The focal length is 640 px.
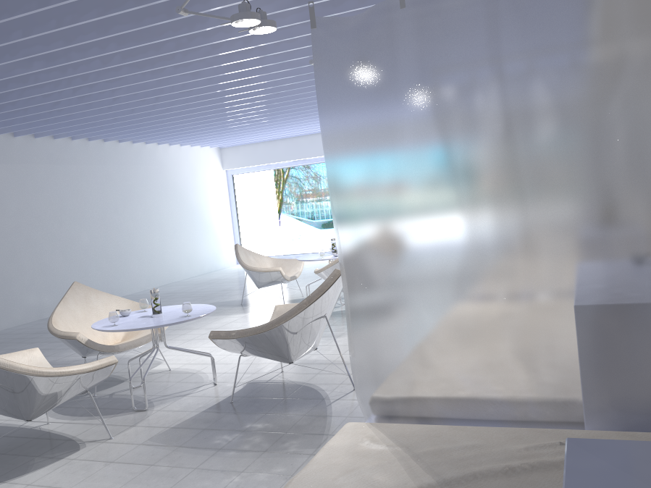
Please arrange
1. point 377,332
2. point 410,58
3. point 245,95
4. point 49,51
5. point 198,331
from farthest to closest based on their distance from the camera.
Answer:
point 245,95 > point 198,331 > point 49,51 > point 377,332 > point 410,58

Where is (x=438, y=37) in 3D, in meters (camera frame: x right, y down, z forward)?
(0.39, -0.71, 2.20)

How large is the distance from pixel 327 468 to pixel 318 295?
1950mm

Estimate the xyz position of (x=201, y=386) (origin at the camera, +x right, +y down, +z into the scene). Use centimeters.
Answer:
(-85, 99, 442)

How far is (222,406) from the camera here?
12.9ft

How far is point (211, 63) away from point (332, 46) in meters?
3.56

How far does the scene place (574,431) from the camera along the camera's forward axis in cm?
200

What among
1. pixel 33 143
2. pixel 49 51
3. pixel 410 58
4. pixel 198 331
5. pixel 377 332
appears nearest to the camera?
pixel 410 58

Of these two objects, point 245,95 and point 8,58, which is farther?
point 245,95

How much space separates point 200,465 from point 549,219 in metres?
1.99

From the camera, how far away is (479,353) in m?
2.25

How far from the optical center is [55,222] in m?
8.94

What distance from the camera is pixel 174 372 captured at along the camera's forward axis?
16.1ft

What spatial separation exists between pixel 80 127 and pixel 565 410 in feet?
25.4

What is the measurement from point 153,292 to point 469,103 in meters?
2.75

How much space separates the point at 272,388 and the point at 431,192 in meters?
2.37

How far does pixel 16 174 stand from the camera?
8.37 meters

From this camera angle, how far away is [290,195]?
14.7 meters

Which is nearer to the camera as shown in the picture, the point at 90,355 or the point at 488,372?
the point at 488,372

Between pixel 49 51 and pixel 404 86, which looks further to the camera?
pixel 49 51

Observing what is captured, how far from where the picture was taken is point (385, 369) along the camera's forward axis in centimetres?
238

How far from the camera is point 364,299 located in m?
2.40

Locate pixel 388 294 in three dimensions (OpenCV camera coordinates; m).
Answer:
(0.23, 0.18, 2.36)
